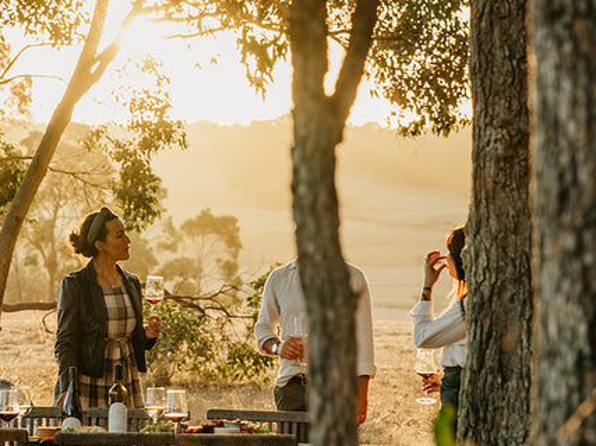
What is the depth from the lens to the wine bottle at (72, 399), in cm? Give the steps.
Opposite edges: (71, 367), (70, 430)
Physical span across the view: about 33.2 cm
Apparent span = sqrt((71 - 70)^2 + (430 - 367)^2) = 63 px
Focal length: about 1130 px
Depth = focal length * physical span / apparent span = 1130 * 33.2 / 63 = 595.5 cm
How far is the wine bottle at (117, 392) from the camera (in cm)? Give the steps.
Opposite edges: (119, 360), (118, 432)
Physical span across the view: about 34.3 cm
Apparent span = sqrt((119 - 118)^2 + (432 - 360)^2) = 72 px
Depth = focal length * physical span / apparent span = 1130 * 34.3 / 72 = 538.3 cm
